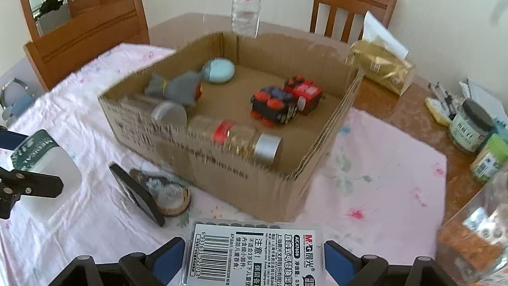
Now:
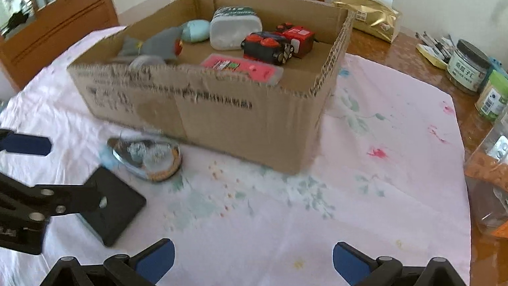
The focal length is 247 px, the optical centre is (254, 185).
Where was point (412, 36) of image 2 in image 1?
[424, 87]
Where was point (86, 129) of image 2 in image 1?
[111, 153]
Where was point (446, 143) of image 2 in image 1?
[427, 206]
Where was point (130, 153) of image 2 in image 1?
[148, 187]
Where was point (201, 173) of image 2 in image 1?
[204, 214]
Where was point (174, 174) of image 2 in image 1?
[182, 212]
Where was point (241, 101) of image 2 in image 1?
[239, 172]
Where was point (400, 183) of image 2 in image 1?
[370, 243]
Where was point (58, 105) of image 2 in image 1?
[85, 121]
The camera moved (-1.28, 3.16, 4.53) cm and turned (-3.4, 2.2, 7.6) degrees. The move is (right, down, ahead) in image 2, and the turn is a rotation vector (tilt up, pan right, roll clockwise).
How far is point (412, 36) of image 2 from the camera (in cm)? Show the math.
Same point in image 1: (424, 87)
Lens distortion: too large to triangulate
Depth by eye ≈ 39.4 cm
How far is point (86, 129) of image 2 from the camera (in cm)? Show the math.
Same point in image 1: (111, 153)
Lens distortion: too large to triangulate
Depth by eye ≈ 23.0 cm
